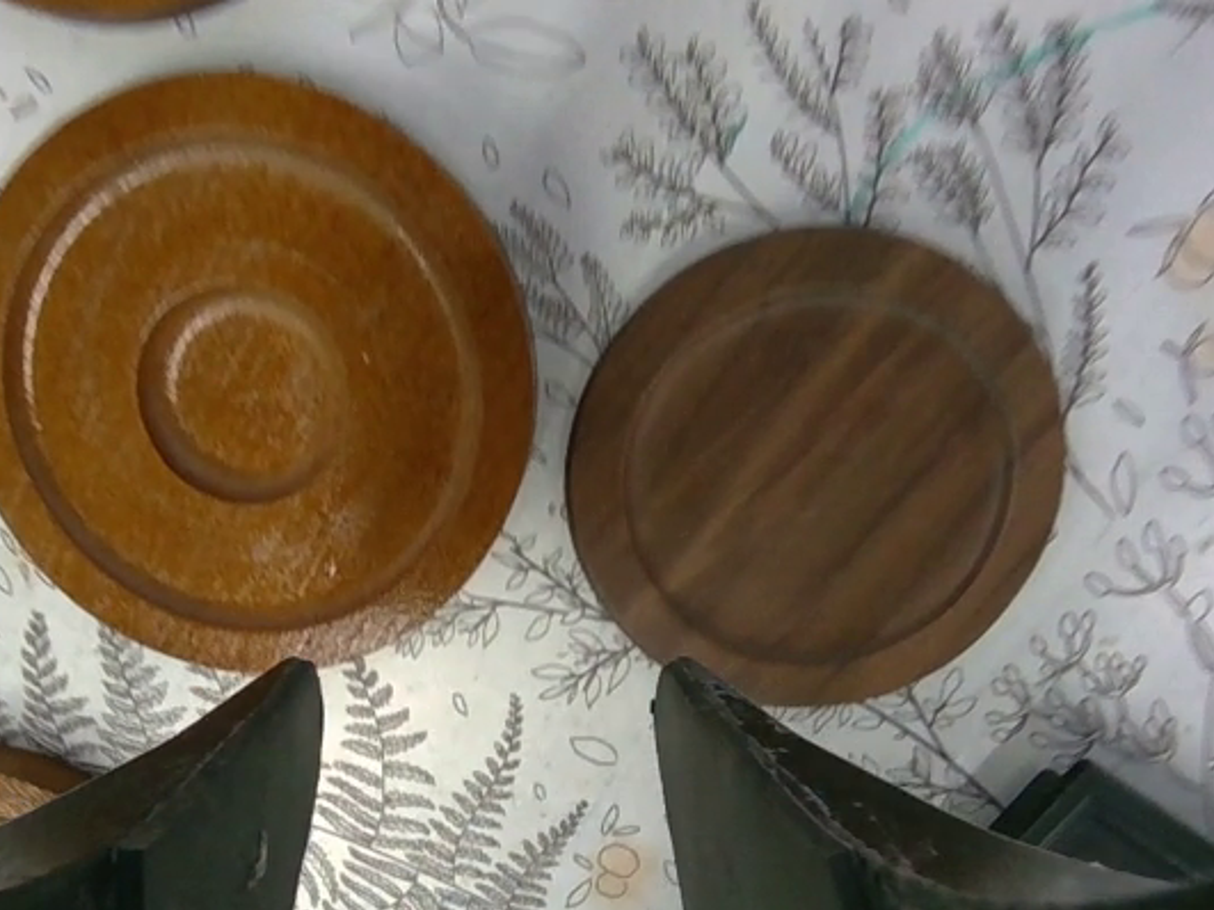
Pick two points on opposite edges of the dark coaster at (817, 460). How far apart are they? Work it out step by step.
True size ≈ 9.0 cm
Edge pixels: (596, 369), (1039, 558)
Size in the image = √((1039 - 596)² + (558 - 369)²) = 482 px
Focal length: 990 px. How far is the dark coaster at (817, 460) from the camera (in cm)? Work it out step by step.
Distance = focal length · true size / size in the image = 990 · 9.0 / 482 = 18.5 cm
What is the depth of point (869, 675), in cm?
19.1
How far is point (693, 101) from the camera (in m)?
0.171
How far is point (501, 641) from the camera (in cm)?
20.2
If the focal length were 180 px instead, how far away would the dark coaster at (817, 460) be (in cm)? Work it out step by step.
Distance = focal length · true size / size in the image = 180 · 9.0 / 482 = 3.4 cm
